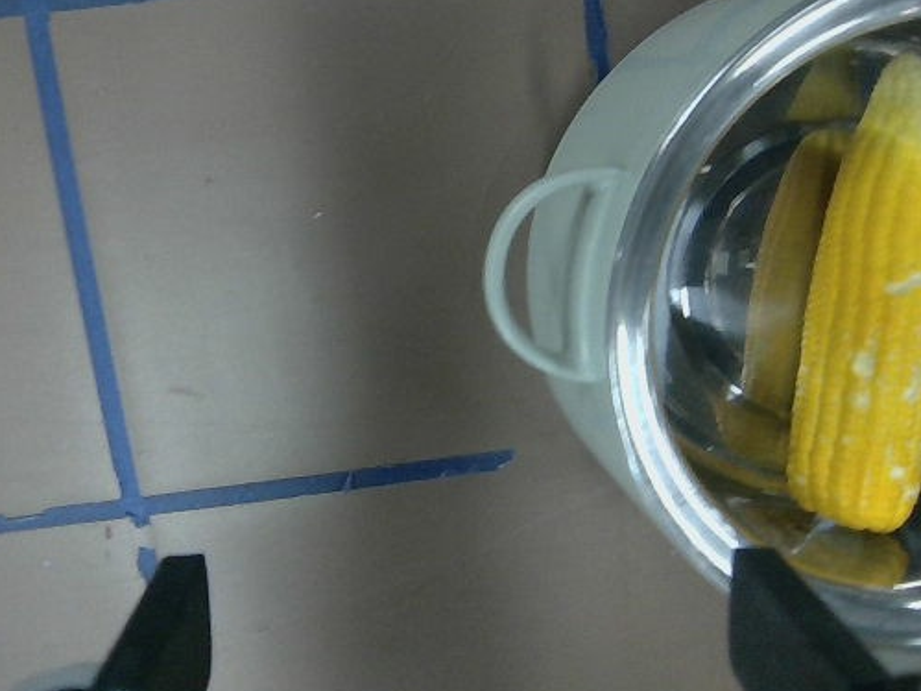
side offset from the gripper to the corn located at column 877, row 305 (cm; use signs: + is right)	17.1
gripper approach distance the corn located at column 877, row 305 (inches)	6.6
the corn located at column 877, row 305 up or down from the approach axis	up
